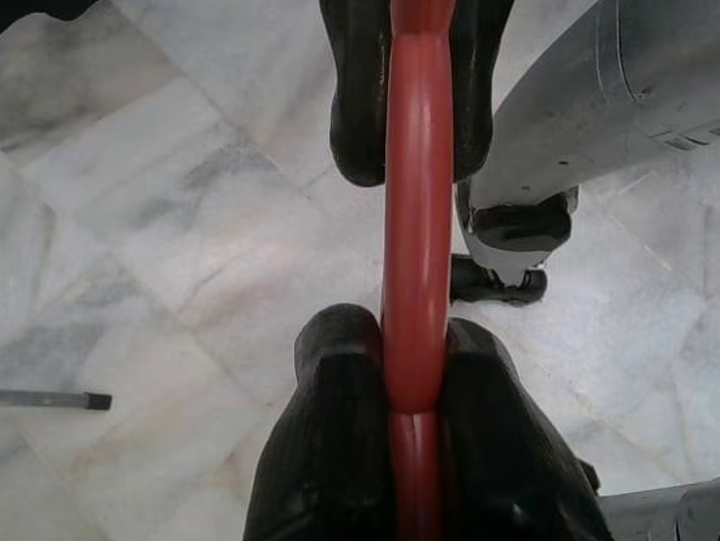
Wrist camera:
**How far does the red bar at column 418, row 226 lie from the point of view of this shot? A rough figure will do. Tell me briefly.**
7 centimeters.

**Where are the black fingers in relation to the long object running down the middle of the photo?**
The black fingers are next to the red bar, on both sides of it.

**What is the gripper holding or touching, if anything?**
a long red bar

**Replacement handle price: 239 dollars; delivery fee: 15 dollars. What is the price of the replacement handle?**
The replacement handle costs 239 dollars.

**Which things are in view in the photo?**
red bar, black gripper fingers, grey parts with black ends, marble-look floor

